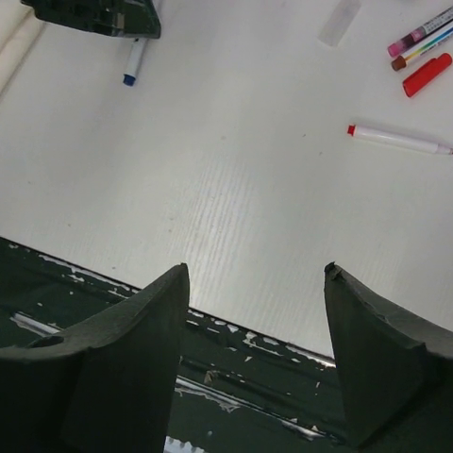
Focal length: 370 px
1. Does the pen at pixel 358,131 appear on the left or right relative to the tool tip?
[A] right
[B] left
A
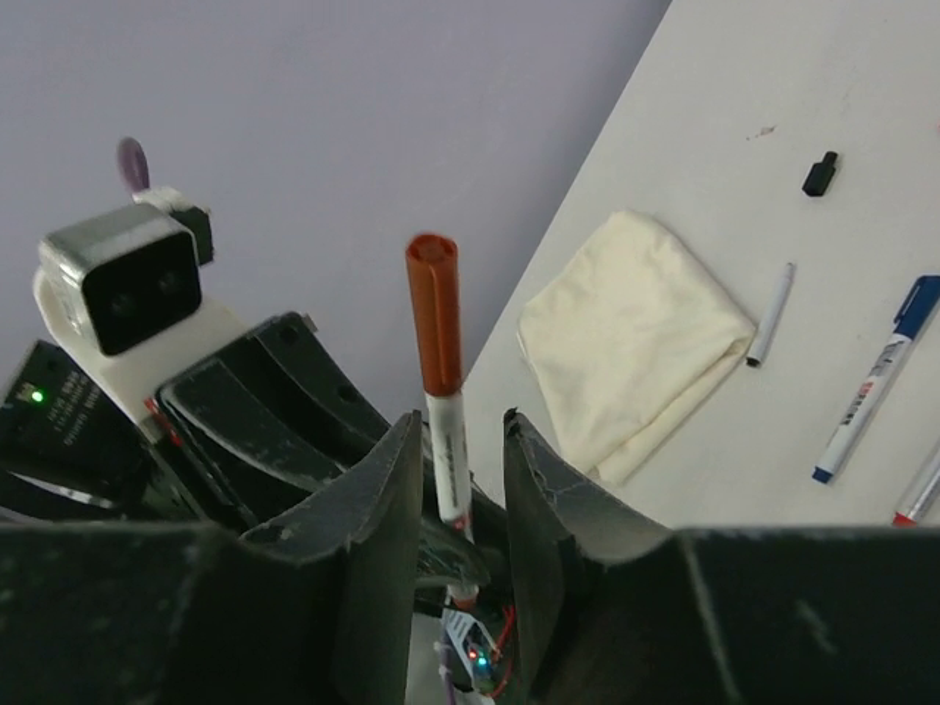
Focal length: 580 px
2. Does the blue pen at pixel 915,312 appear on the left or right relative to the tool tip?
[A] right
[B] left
A
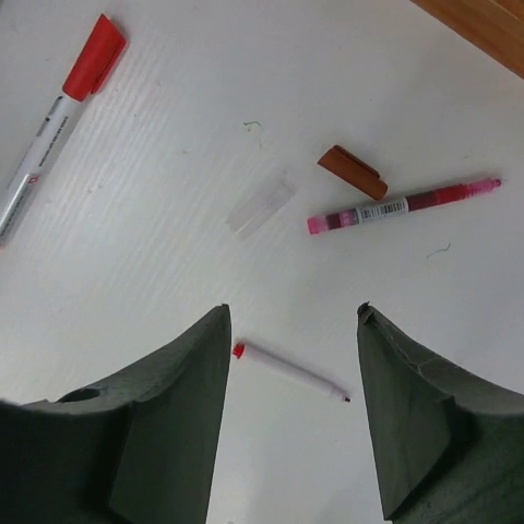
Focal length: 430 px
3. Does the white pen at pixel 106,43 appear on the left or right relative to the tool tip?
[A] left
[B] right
A
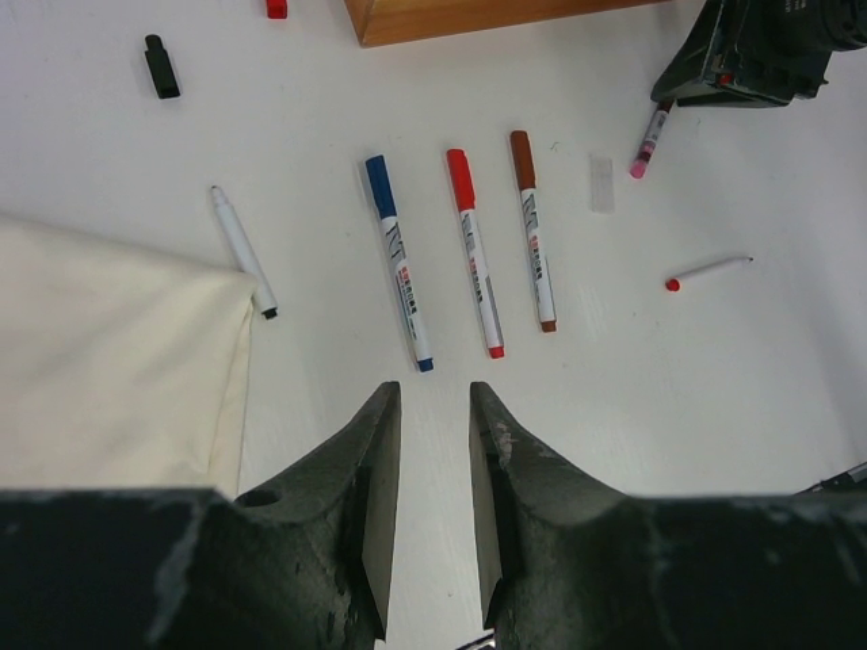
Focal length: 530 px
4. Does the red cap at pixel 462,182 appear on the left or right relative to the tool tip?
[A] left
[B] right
B
